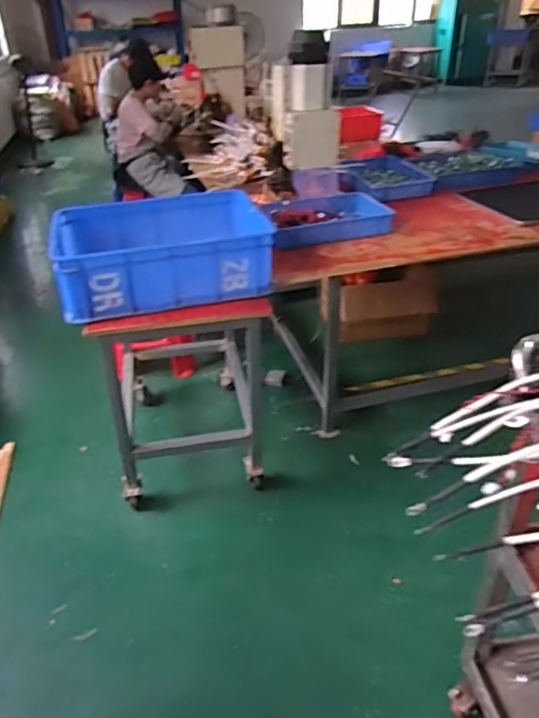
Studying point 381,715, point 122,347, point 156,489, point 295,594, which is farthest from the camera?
point 122,347

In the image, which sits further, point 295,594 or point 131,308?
point 295,594

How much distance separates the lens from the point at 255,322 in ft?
4.976

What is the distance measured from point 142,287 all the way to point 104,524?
826 millimetres

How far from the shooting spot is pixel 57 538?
1.717m

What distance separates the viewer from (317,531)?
1695 millimetres

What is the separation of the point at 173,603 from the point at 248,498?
389 millimetres

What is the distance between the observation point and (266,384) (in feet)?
7.388

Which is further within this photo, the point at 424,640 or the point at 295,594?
the point at 295,594

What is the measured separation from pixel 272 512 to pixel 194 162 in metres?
1.795

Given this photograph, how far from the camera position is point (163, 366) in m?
2.366

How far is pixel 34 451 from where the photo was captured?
6.415 ft

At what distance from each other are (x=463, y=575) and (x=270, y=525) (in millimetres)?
558

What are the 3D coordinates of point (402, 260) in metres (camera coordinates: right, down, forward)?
(0.410, -0.309, 1.678)

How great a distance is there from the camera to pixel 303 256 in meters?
1.818

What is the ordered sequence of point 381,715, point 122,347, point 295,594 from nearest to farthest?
point 381,715
point 295,594
point 122,347

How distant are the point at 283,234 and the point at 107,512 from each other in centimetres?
107.8

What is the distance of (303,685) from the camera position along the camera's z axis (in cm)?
135.4

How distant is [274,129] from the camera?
1.847 meters

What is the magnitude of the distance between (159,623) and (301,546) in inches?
17.99

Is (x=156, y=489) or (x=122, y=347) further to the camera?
(x=122, y=347)

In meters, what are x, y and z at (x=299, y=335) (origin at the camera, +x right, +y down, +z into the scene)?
(0.135, -0.110, 2.450)

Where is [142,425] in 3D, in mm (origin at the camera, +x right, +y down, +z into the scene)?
(-503, 259, 2151)
